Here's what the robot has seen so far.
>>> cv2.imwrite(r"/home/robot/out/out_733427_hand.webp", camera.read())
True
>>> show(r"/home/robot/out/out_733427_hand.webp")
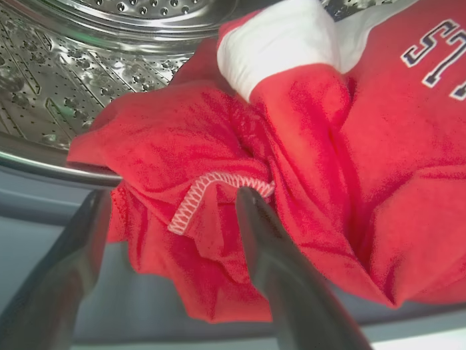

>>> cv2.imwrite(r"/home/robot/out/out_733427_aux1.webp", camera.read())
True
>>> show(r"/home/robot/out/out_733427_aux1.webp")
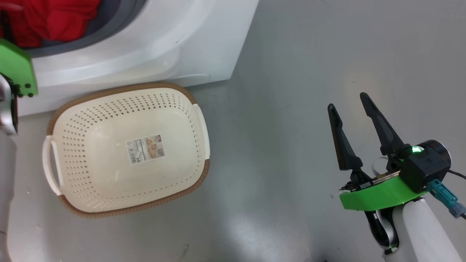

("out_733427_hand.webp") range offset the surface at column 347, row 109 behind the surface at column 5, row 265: 2.7 centimetres
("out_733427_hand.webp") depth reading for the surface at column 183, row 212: 13.9 centimetres
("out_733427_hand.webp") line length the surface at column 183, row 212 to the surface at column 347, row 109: 8.5 centimetres
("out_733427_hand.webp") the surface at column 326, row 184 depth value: 13.9 centimetres
